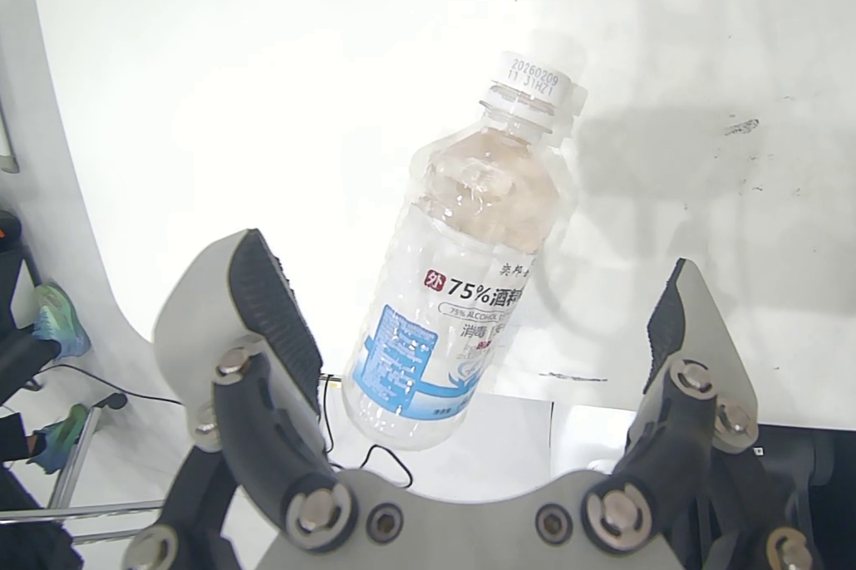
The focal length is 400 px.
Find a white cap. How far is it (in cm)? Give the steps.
Pixel: (526, 89)
Opposite edges: (517, 117), (540, 62)
Size in the image = √((540 - 517)² + (117 - 62)²) = 60 px
Physical size ≈ 2.4 cm
Distance = focal length × physical size / size in the image = 400 × 2.4 / 60 = 16.0 cm
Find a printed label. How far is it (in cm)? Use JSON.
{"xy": [449, 293], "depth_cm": 15.4}
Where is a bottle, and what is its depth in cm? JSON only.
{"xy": [471, 193], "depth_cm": 15.3}
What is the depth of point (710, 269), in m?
0.184
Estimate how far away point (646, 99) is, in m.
0.170
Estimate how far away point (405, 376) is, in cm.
16.4
